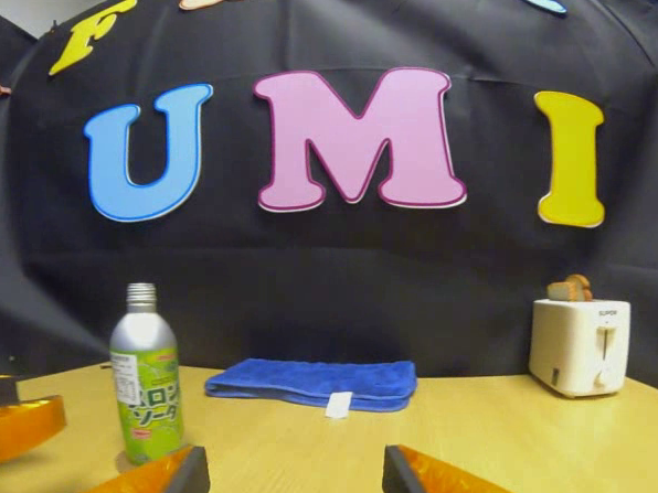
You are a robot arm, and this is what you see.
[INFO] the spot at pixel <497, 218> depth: 63 centimetres.
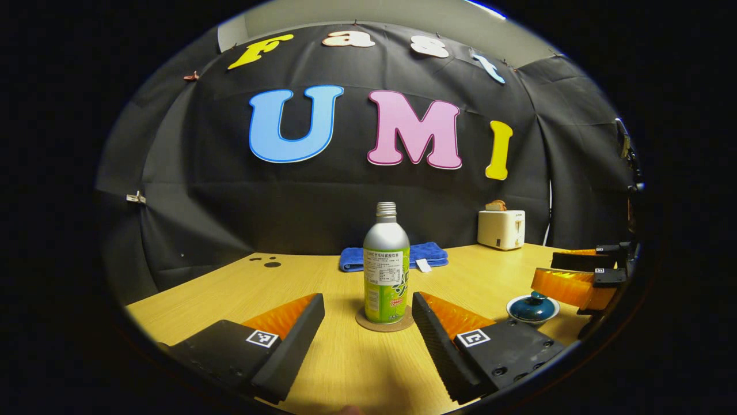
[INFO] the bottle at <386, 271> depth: 22 centimetres.
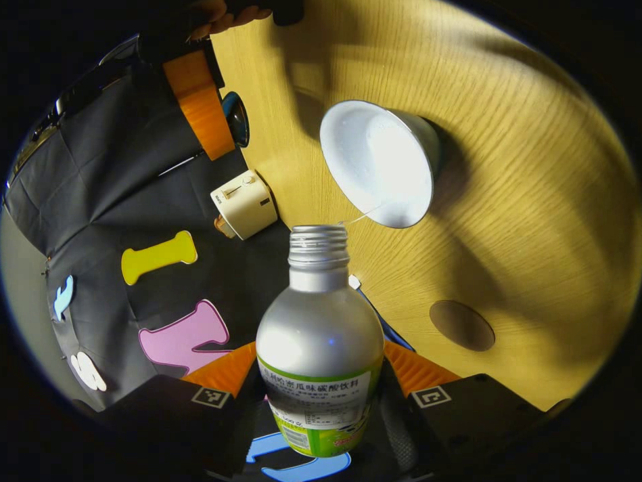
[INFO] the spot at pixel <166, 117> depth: 54 centimetres.
